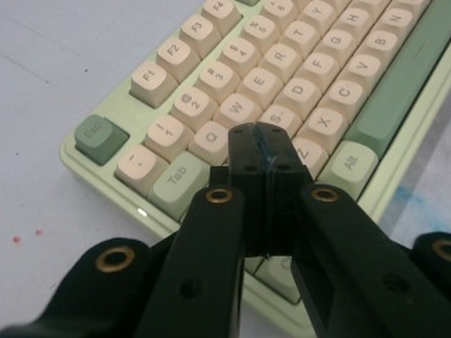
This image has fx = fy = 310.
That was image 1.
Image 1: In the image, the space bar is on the right.
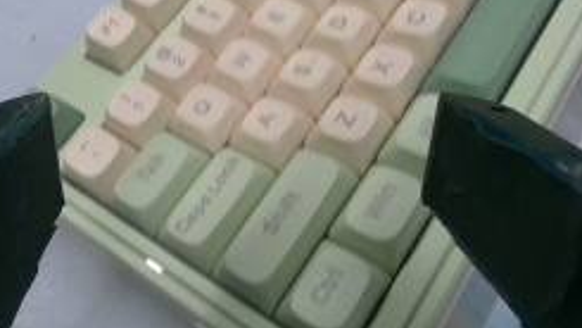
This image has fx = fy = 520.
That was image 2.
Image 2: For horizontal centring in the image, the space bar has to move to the left.
